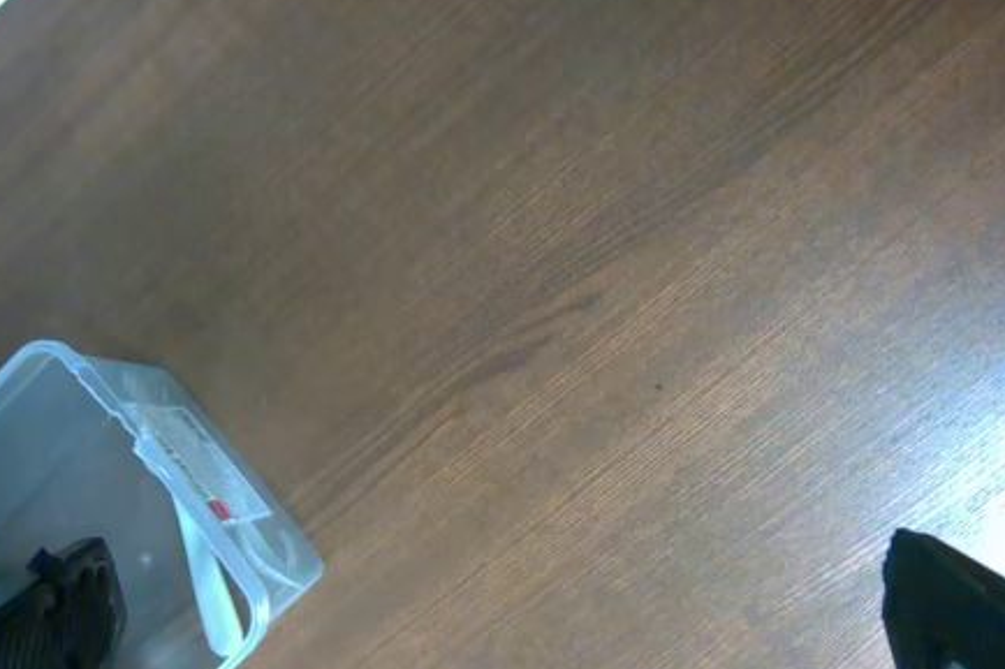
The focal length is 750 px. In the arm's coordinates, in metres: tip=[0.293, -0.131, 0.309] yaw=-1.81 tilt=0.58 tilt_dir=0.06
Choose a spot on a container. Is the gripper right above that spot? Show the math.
Container: at (79, 454)
Going straight down, the gripper lands at: (593, 442)
Error right in the picture: about -0.314 m
Error up in the picture: about -0.015 m
Picture right, in the arm's axes = (cos(yaw), sin(yaw)) = (cos(-1.81), sin(-1.81)) = (-0.237, -0.972)
Picture up, in the arm's axes = (-sin(yaw), cos(yaw)) = (0.972, -0.237)
Move = error right * picture right + error up * picture up = -0.314 * (-0.237, -0.972) + (-0.015) * (0.972, -0.237) = (0.060, 0.309) m
New position = tip + move = (0.293, -0.131) + (0.060, 0.309) = (0.353, 0.178) m
Distance to move = sqrt(0.060^2 + 0.309^2) = 0.315 m
Lined up (within 0.02 m)? 0.315 >= 0.02, so no
